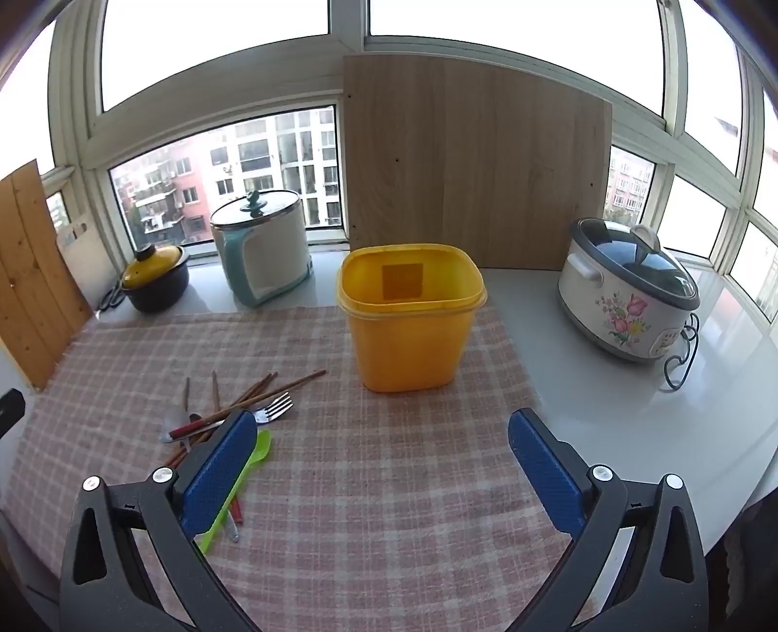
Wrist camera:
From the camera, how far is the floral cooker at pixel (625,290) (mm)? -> approximately 310 millimeters
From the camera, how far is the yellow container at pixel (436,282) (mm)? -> approximately 364 millimeters
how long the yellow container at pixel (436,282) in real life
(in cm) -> approximately 16.9 centimeters
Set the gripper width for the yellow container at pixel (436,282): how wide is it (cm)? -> approximately 11.6 centimeters
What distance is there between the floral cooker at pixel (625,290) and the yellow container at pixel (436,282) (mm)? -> approximately 273 millimeters
